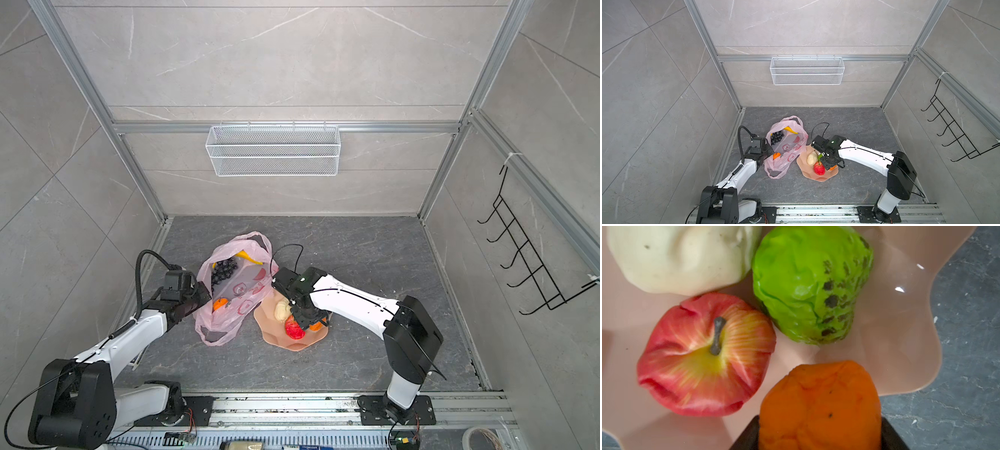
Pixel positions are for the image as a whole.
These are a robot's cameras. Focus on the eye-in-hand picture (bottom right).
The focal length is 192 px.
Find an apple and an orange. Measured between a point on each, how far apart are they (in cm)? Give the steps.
Apple: pixel (706, 352), depth ≈ 9.2 cm
Orange: pixel (820, 426), depth ≈ 7.0 cm
Gap in the image plane ≈ 5.9 cm
Depth gap = 9.2 - 7.0 = 2.2 cm
Total distance = √(gap in the image plane² + depth gap²) = √(5.9² + 2.2²) = 6.3 cm
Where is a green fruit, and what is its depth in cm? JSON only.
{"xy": [811, 278], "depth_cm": 8.5}
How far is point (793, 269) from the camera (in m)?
0.087
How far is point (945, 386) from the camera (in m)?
0.230
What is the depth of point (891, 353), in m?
0.135
